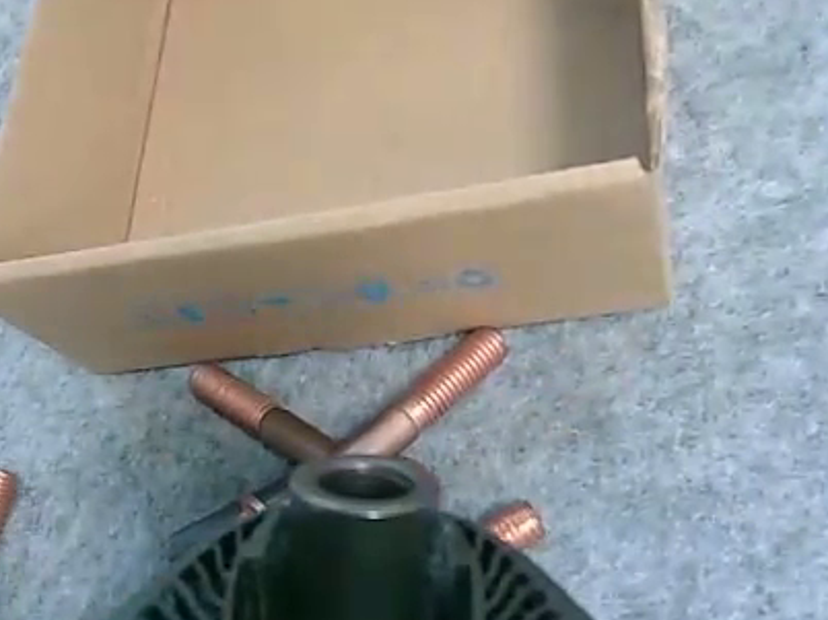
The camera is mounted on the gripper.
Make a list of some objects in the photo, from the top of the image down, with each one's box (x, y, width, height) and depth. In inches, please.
1. copper bolt: [340, 328, 169, 127]; 8.2 in
2. copper bolt: [189, 365, 145, 96]; 8.8 in
3. copper bolt: [482, 501, 64, 49]; 7.5 in

